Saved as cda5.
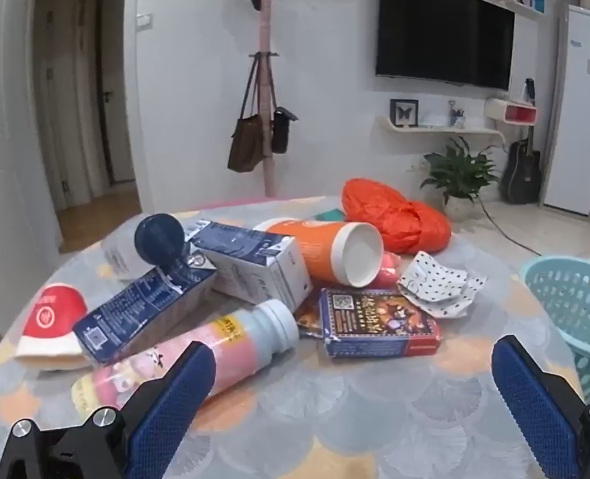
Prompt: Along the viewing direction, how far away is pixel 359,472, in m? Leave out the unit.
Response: 0.162

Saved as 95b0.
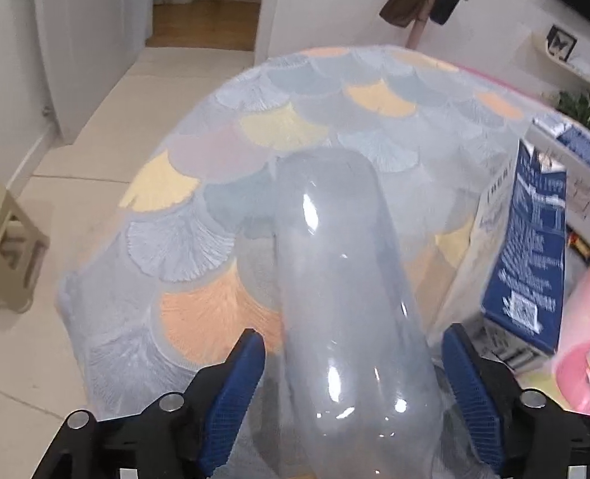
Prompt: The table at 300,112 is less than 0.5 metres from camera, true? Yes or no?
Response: Yes

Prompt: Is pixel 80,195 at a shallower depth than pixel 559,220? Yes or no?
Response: No

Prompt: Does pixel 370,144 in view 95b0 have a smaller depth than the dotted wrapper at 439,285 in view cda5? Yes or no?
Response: Yes

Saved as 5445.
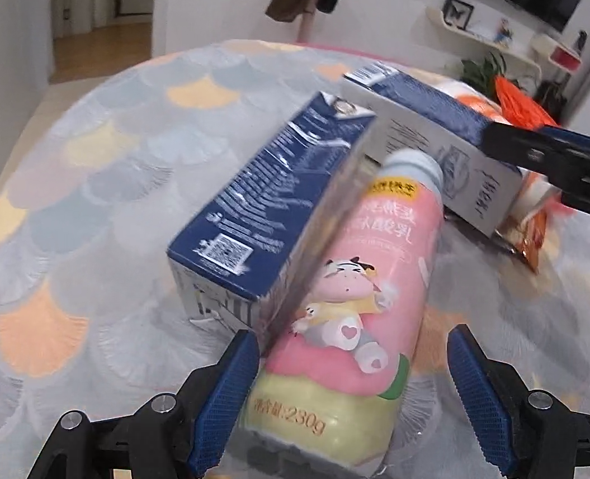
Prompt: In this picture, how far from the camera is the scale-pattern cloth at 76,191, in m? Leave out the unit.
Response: 0.173

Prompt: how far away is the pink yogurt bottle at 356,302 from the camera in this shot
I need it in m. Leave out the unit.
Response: 0.109

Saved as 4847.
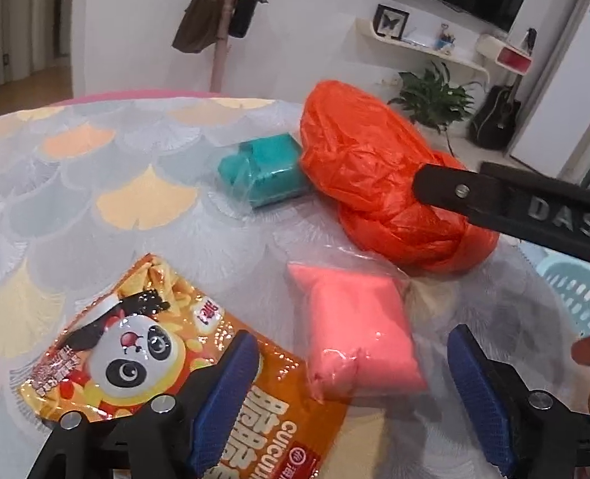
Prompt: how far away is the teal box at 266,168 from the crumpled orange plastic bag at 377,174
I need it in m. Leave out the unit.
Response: 0.059

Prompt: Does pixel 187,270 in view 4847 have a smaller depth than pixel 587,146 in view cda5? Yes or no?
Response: Yes

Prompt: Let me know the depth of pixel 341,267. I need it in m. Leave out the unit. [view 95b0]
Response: 0.142

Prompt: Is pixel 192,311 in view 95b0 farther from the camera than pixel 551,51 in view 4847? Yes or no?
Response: No

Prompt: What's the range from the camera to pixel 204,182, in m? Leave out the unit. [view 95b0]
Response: 0.180

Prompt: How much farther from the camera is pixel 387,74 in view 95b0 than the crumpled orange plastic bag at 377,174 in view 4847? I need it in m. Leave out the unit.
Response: 0.107

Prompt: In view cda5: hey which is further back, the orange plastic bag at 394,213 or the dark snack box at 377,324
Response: orange plastic bag

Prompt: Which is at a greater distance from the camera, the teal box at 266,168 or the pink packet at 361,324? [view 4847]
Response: teal box

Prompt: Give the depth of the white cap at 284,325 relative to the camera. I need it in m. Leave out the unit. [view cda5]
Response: 0.233

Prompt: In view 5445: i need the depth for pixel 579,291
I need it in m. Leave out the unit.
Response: 0.189

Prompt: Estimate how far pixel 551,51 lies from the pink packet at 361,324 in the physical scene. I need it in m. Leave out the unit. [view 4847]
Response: 2.868

